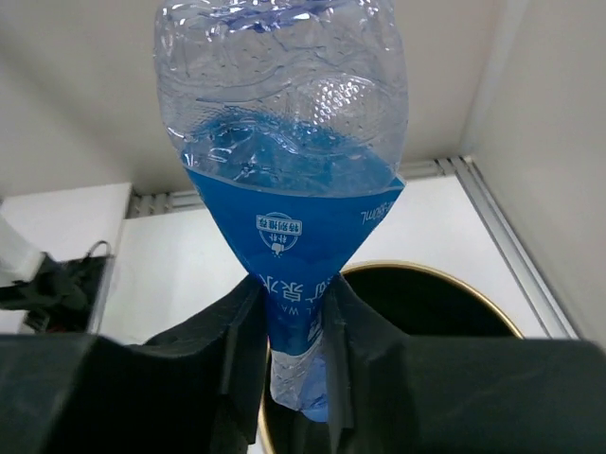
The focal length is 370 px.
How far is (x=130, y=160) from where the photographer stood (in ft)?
2.48

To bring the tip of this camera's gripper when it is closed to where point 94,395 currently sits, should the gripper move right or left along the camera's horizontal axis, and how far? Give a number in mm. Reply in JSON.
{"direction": "left", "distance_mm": 18}

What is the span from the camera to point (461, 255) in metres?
0.66

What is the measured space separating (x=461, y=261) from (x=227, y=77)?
0.63 metres

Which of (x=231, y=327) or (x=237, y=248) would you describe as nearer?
(x=231, y=327)

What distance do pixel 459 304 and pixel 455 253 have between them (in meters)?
0.35

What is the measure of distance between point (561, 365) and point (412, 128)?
0.82 m

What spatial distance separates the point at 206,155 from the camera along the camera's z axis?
0.340 ft

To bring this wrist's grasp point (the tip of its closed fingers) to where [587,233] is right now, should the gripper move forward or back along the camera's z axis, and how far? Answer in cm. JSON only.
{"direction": "forward", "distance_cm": 38.3}

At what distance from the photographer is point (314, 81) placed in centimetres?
10.4

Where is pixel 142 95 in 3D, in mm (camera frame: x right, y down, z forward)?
(-299, -229, 652)

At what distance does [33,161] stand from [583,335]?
1.03 meters

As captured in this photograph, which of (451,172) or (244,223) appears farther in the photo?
(451,172)

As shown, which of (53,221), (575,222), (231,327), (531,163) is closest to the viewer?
(231,327)

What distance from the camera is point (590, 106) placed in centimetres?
50.0

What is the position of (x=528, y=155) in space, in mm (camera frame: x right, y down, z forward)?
(378, -119, 640)

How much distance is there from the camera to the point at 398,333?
0.08m

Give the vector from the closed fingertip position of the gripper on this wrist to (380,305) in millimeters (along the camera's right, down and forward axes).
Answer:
(77, 66, 238)

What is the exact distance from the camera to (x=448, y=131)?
82.2 centimetres

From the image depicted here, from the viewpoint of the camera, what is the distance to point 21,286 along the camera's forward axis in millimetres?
485

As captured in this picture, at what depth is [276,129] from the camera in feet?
0.34

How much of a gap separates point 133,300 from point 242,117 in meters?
0.62

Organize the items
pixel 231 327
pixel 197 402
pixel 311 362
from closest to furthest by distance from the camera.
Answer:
pixel 197 402 < pixel 231 327 < pixel 311 362

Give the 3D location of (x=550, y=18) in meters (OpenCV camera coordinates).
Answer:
(0.360, -0.310, 0.553)

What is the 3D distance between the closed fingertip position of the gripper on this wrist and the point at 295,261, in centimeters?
4.1

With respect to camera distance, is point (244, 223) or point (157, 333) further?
point (157, 333)

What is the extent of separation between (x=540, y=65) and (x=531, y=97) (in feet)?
0.17
